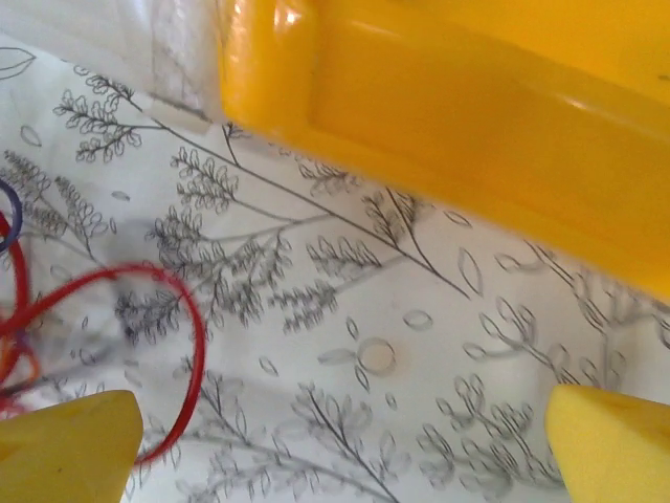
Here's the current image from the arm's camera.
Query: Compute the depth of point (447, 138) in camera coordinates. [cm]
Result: about 6.0 centimeters
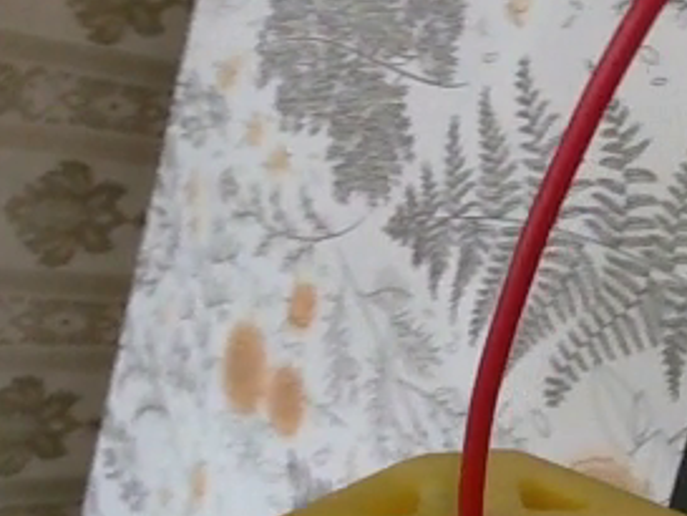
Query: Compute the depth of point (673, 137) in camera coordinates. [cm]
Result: about 24.9 centimeters
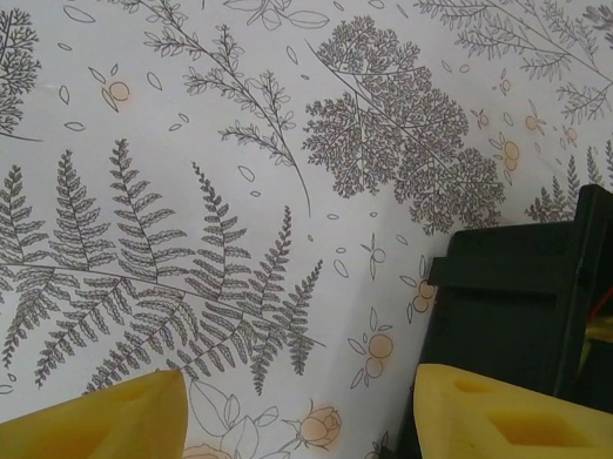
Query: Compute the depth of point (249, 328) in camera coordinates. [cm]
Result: about 18.8 centimeters
